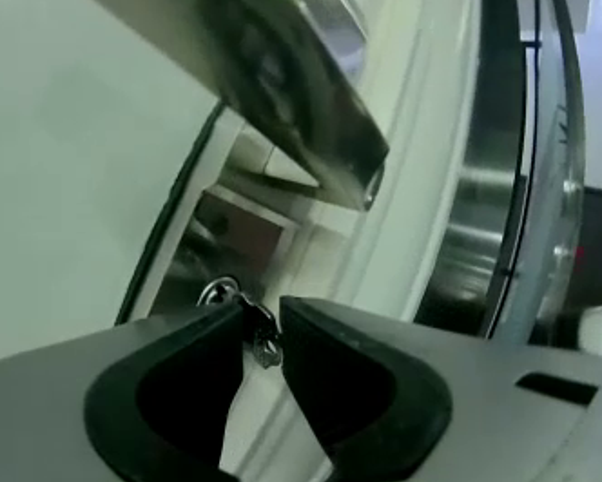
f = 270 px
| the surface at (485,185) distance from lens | 37.3 centimeters |
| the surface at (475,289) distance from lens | 36.6 centimeters |
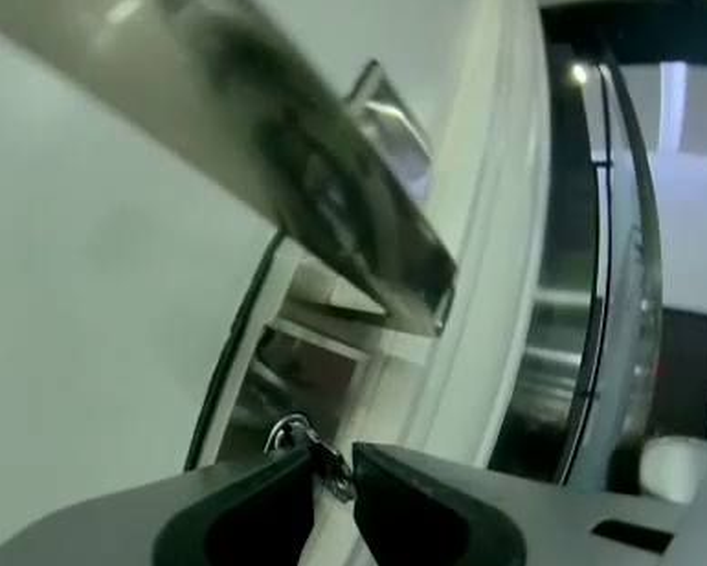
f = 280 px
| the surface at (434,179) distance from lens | 18.3 centimeters |
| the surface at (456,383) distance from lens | 15.8 centimeters |
